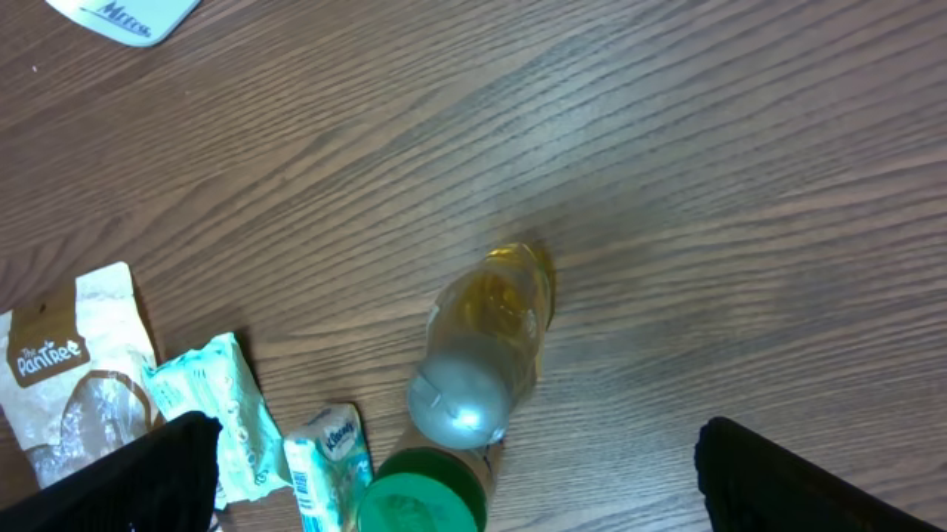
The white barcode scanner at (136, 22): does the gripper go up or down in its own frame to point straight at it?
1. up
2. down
1.
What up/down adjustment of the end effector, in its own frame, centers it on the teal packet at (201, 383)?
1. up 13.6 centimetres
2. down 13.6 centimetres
2.
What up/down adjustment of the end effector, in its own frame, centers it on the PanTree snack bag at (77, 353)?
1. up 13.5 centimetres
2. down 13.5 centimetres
2.
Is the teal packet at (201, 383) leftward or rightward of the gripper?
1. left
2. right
1.
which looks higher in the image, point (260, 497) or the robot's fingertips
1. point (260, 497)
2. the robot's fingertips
2.
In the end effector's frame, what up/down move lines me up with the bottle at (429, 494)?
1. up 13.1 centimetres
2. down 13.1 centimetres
2.
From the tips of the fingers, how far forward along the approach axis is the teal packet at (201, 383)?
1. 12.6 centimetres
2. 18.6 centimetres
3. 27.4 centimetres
2.
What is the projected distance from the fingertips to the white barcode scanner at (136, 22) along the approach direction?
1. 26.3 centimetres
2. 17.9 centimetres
1.
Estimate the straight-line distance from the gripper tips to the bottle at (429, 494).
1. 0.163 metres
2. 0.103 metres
1.
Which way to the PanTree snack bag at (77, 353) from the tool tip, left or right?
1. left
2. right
1.
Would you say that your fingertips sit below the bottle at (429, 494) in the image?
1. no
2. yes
1.
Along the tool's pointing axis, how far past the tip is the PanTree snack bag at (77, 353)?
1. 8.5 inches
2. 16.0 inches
1.
